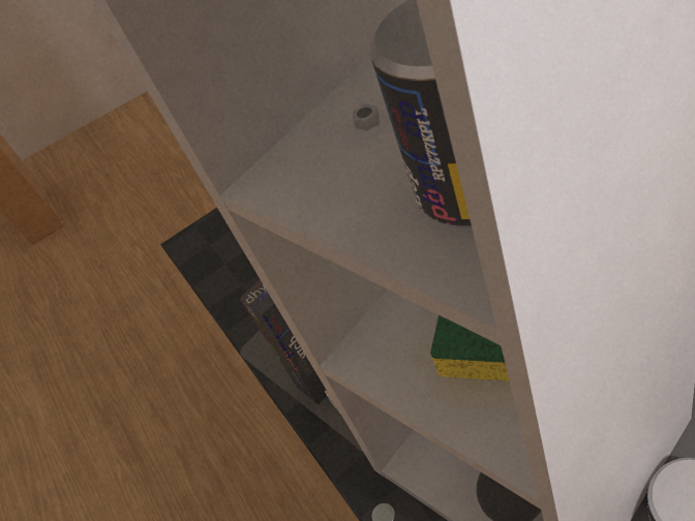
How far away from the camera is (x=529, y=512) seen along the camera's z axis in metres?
0.69

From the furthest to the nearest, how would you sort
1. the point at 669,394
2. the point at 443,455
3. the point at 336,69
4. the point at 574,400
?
the point at 443,455, the point at 669,394, the point at 336,69, the point at 574,400

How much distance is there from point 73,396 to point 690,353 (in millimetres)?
1813

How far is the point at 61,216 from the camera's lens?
266.0cm

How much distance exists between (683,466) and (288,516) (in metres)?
1.14

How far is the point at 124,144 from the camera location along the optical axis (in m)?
2.85

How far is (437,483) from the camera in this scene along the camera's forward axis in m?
0.78

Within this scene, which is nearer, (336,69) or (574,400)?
(574,400)

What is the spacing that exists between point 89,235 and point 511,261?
2.41 meters

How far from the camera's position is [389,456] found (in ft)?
2.66

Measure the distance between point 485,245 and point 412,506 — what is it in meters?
0.54

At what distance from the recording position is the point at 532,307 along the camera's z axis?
0.36 m

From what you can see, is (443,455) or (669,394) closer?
(669,394)

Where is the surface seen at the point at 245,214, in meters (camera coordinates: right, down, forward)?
(-0.067, -0.030, 0.497)

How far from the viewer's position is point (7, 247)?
2632 millimetres

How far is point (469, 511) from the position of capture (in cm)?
75.2

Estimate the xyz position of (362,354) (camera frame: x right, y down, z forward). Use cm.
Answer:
(1.3, 8.1, 65.1)

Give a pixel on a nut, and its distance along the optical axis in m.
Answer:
(365,117), 0.500 m
